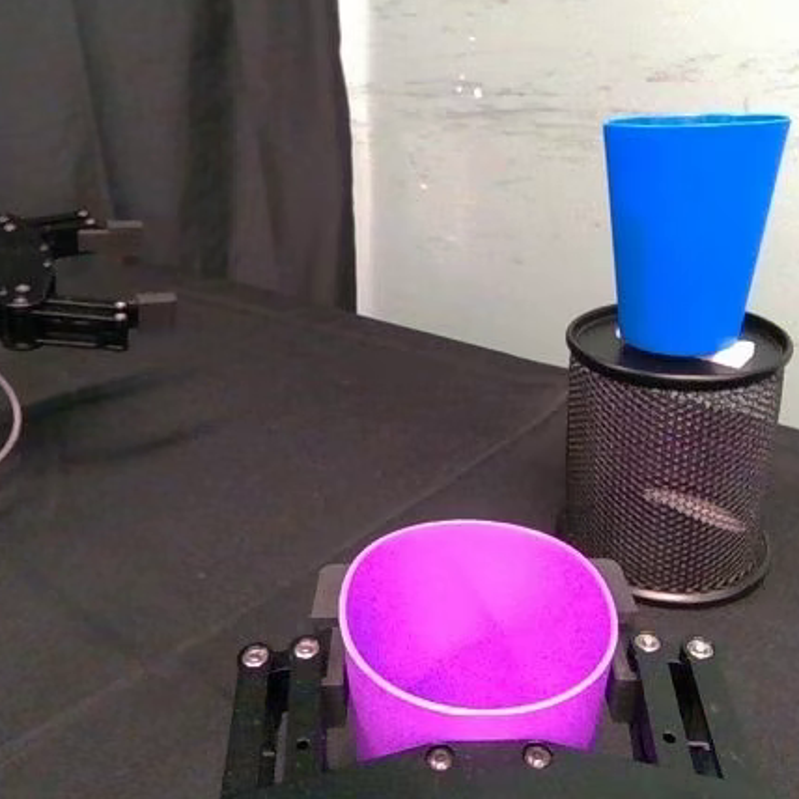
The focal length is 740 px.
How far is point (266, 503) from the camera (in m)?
0.366
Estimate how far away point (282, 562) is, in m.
0.318
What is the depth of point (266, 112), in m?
0.909
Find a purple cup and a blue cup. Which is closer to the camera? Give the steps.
Purple cup: at (480, 631), depth ≈ 16.6 cm
Blue cup: at (691, 178), depth ≈ 23.6 cm
Compare the depths: 16.6 < 23.6
Answer: purple cup
